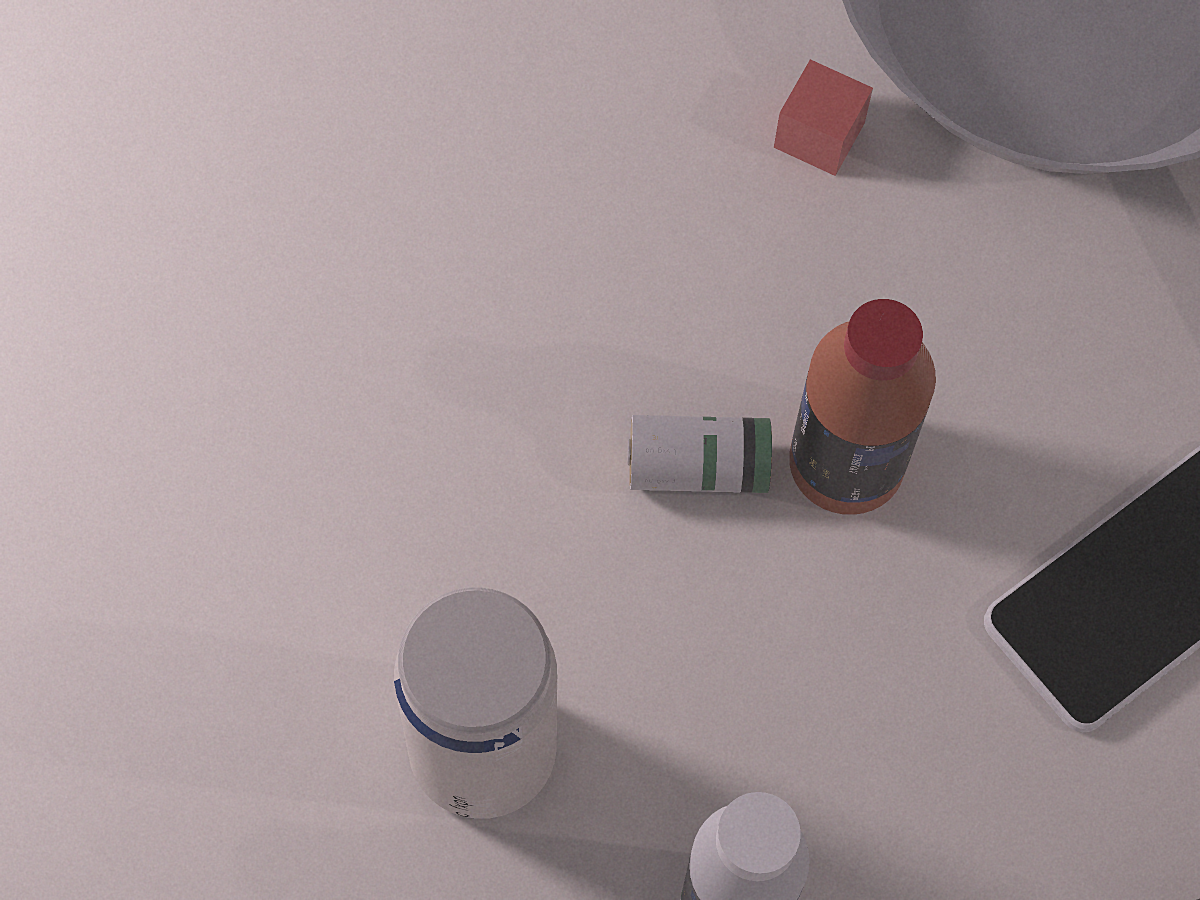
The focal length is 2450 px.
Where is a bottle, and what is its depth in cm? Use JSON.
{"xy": [862, 409], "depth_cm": 99.3}
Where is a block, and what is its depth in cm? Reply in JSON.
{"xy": [822, 117], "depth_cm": 112.6}
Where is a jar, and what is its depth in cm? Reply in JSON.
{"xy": [478, 702], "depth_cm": 91.7}
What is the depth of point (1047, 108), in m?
1.163
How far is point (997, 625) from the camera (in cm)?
105.9
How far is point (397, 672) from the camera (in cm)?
94.0
